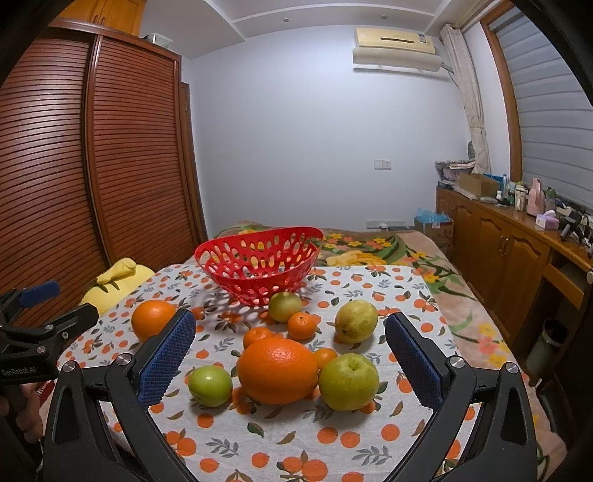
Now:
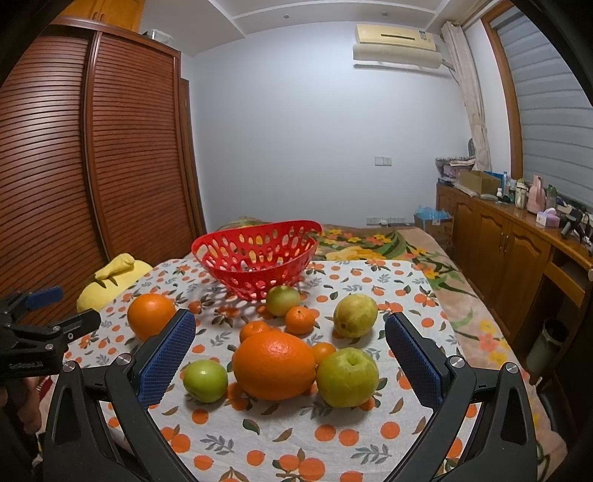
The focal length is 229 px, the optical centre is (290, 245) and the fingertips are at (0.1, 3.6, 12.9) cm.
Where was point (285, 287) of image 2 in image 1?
[287, 294]
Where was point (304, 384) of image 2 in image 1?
[307, 389]
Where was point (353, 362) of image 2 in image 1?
[353, 367]
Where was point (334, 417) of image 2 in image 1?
[336, 420]
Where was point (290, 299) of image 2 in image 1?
[292, 305]
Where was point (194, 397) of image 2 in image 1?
[199, 402]
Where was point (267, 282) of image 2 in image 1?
[269, 288]
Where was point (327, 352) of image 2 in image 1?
[328, 358]
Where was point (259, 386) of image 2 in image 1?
[263, 391]
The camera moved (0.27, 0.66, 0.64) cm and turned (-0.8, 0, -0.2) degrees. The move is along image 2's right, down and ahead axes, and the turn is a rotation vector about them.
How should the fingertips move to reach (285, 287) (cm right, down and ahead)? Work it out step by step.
In image 1: (287, 294)
Lens distortion: small
Without the rotation = (287, 294) rotated by (0.8, 0, 0.2) degrees = (287, 291)
Disparity in y = 291 − 287 = 4 px, too small to triangulate
Depth ≈ 34.8 cm
Right of the camera = (x − centre x) × depth ÷ focal length = (285 − 290) × 34.8 ÷ 229 = -0.8 cm
Down from the camera = (y − centre y) × depth ÷ focal length = (287 − 245) × 34.8 ÷ 229 = 6.4 cm
From the fingertips = (right, down, depth) − fingertips = (-0.8, 6.4, 34.8) − (0.1, 3.6, 12.9) = (-0.9, 2.8, 21.9) cm
Would closing now pinch that exact spot? no
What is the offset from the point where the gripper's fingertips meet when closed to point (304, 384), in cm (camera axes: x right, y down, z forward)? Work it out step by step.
In image 1: (307, 389)
Lens distortion: too large to triangulate
Depth ≈ 19.3 cm
Right of the camera ≈ 1.4 cm
Down from the camera ≈ 13.5 cm
From the fingertips = (right, down, depth) − fingertips = (1.4, 13.5, 19.3) − (0.1, 3.6, 12.9) = (1.3, 9.9, 6.4) cm
Would closing now pinch that exact spot? no
